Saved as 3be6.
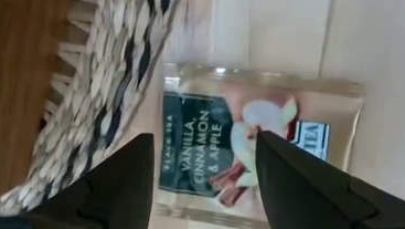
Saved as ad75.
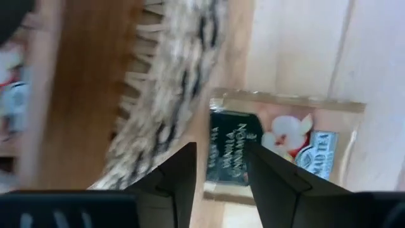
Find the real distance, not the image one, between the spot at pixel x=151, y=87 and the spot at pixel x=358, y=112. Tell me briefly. Roughly 108 mm in a straight line.
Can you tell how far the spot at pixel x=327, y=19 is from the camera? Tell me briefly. About 97 mm from the camera.
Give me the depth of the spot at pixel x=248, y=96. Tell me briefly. 108 mm or so.
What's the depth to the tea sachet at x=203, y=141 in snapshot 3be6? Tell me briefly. Close to 148 mm.
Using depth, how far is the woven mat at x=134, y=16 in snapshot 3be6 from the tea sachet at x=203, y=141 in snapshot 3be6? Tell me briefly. Around 58 mm.
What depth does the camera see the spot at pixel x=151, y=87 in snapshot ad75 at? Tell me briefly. 113 mm.
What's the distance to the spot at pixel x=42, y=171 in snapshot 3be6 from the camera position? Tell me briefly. Around 165 mm.
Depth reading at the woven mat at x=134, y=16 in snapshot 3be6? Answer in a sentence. The camera is 141 mm from the woven mat at x=134, y=16 in snapshot 3be6.
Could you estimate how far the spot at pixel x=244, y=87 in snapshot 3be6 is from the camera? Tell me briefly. Estimated at 141 mm.
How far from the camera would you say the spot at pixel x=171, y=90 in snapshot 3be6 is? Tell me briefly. Roughly 147 mm.
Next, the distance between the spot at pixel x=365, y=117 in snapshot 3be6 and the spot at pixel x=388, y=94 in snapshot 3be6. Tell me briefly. Just about 11 mm.
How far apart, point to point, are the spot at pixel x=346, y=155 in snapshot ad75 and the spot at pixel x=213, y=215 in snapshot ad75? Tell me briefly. About 83 mm apart.
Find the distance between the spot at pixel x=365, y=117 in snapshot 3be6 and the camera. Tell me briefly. 137 mm.
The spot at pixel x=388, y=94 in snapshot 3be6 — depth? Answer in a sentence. It's about 134 mm away.
